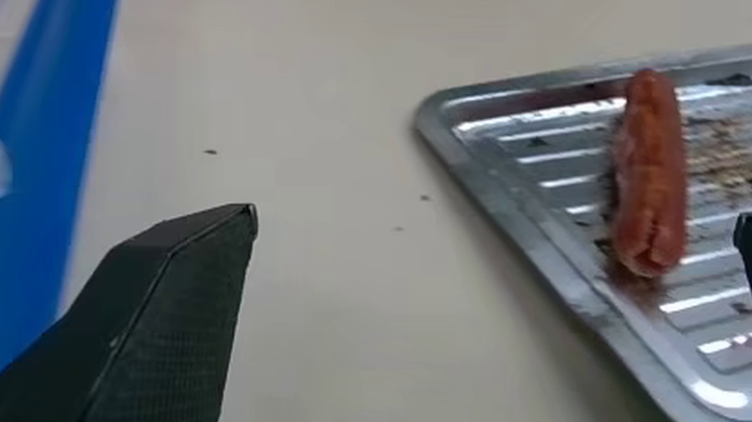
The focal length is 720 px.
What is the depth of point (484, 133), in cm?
21.0
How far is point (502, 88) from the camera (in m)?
0.221
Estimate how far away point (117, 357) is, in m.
0.062
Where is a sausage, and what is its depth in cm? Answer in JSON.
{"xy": [649, 237], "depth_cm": 16.7}
